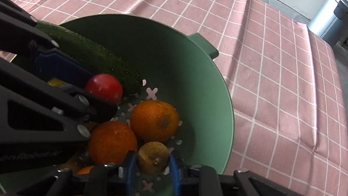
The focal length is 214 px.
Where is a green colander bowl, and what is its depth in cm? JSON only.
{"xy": [213, 96], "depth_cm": 17.8}
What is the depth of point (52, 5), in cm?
31.3
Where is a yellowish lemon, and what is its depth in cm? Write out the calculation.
Pixel: (152, 157)
Edge pixels: (149, 175), (156, 141)
Span in the image = √((156 − 149)² + (175 − 141)²) = 35 px
Actual span ≈ 2.3 cm
Depth = focal length × actual span ÷ span in the image = 214 × 2.3 ÷ 35 = 14.1 cm
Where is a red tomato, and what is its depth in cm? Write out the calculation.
Pixel: (104, 87)
Edge pixels: (88, 79), (122, 93)
Span in the image = √((122 − 88)² + (93 − 79)²) = 37 px
Actual span ≈ 2.7 cm
Depth = focal length × actual span ÷ span in the image = 214 × 2.7 ÷ 37 = 15.6 cm
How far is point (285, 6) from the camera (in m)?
1.250
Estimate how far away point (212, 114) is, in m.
0.178
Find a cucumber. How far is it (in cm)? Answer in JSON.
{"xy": [100, 56], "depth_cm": 18.4}
